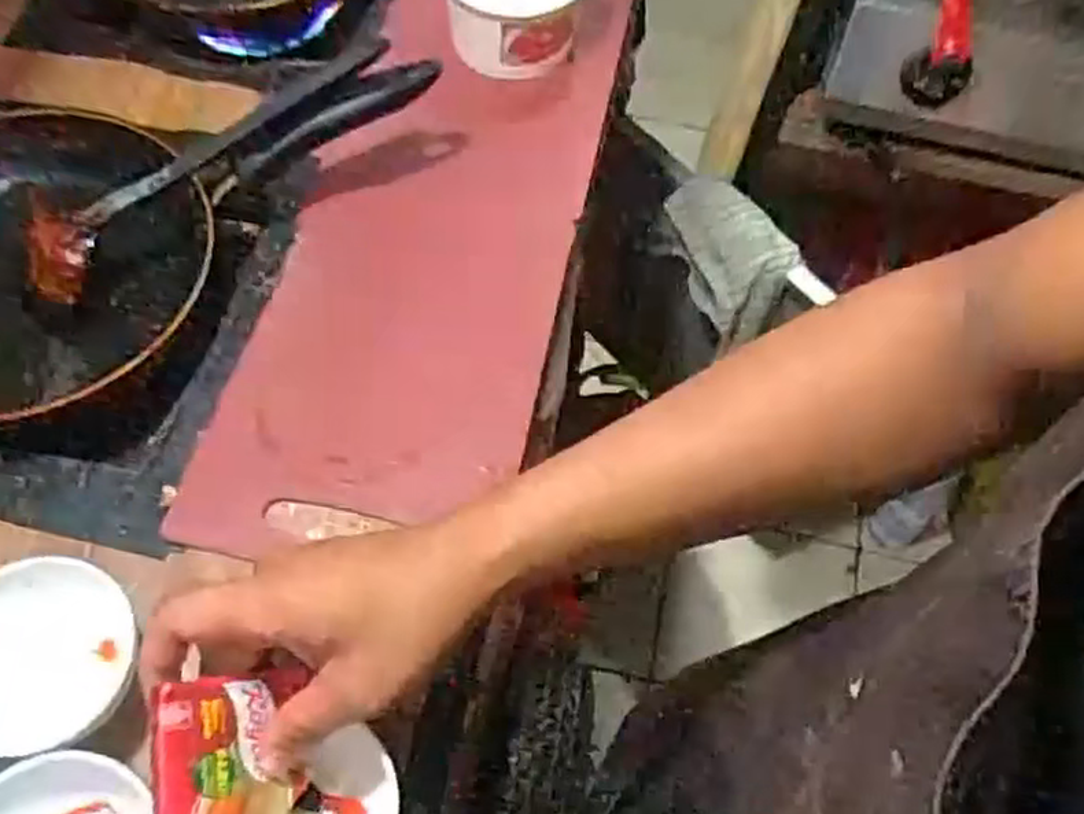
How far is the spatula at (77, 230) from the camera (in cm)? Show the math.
Edges: (46, 300), (374, 37)
True span ~ 25.3 cm
Span in the image = sqrt((374 - 46)**2 + (300 - 37)**2) = 420 px
Focal length ~ 950 px
Distance = focal length * true span / span in the image = 950 * 25.3 / 420 = 57.2 cm
